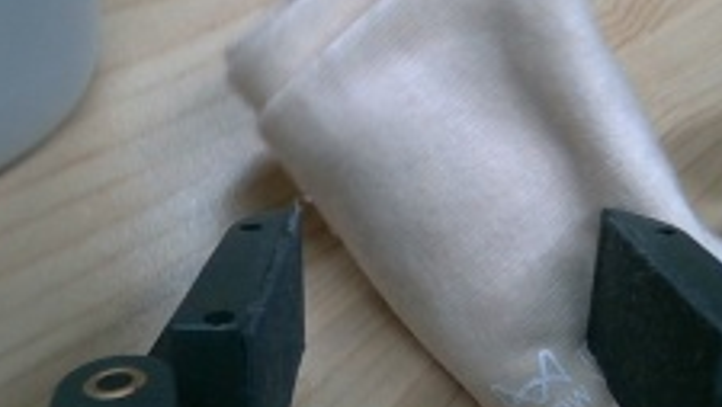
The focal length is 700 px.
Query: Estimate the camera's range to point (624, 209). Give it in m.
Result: 0.097m
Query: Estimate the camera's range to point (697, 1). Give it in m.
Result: 0.184m
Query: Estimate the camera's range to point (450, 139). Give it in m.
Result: 0.108m
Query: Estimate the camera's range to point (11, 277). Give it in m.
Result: 0.115m
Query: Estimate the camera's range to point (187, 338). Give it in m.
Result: 0.070m
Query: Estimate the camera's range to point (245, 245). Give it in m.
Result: 0.088m
